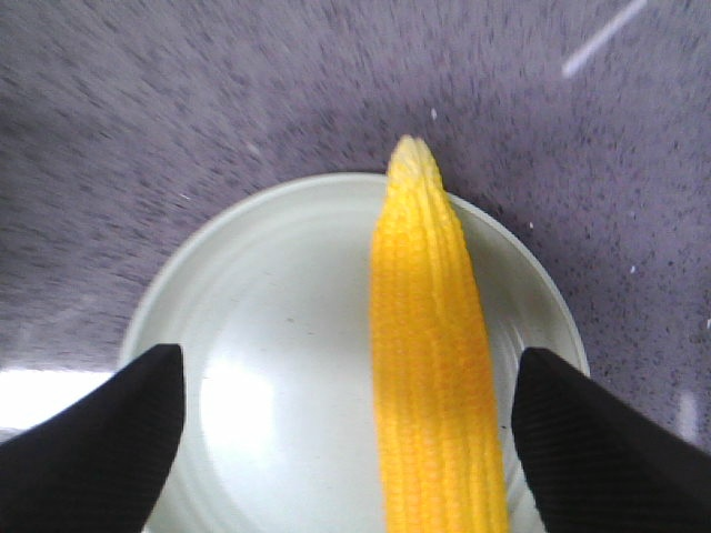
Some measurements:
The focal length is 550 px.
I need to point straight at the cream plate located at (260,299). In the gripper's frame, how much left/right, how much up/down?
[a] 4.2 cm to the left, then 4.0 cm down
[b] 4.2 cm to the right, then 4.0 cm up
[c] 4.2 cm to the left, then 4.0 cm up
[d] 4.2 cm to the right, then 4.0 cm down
[a]
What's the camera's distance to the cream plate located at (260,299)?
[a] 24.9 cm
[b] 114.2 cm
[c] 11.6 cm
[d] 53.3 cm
[a]
